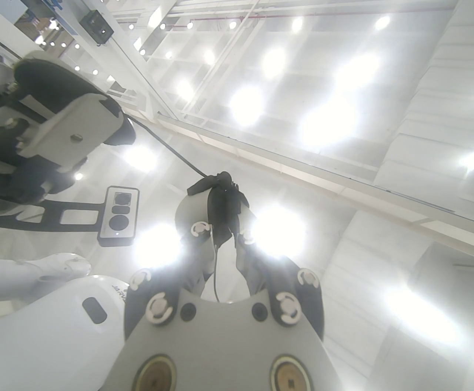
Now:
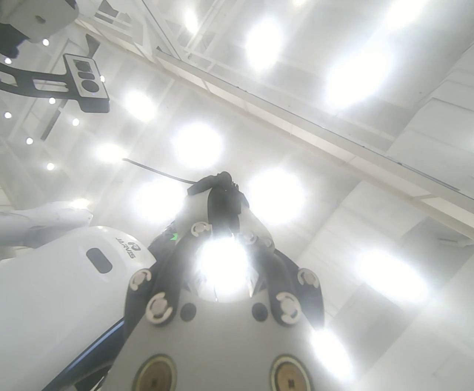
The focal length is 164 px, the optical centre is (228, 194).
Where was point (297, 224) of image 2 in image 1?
[303, 261]
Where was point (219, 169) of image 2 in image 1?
hidden
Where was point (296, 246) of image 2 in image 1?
hidden
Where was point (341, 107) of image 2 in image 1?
[322, 146]
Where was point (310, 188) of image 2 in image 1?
[309, 221]
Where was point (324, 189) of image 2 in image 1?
[323, 221]
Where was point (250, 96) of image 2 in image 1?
[240, 143]
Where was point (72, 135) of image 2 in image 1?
[76, 188]
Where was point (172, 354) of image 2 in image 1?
on the gripper
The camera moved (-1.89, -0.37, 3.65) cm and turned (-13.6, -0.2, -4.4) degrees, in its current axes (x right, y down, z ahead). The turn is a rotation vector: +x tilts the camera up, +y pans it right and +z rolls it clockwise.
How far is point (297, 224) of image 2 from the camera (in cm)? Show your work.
In image 1: (303, 261)
Lens distortion: small
Without the rotation = (303, 261) rotated by (13.6, 0.2, 4.4) degrees = (295, 224)
Shift in x = 295 - 297 = -2 px, too small to triangulate
Depth ≈ 278.9 cm
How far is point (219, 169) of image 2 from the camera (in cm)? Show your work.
In image 1: hidden, so can't triangulate
Depth ≈ 320.8 cm
